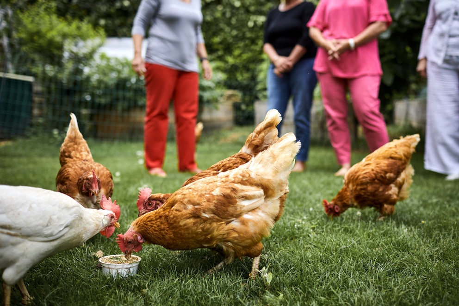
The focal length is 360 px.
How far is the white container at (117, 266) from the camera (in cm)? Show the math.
Endpoints: (99, 262), (141, 259)
True size ~ 21.4 cm
Size in pixels = sqrt((141 - 99)**2 + (262 - 259)**2) = 42 px
Depth = focal length * true size / size in pixels = 360 * 21.4 / 42 = 183.4 cm
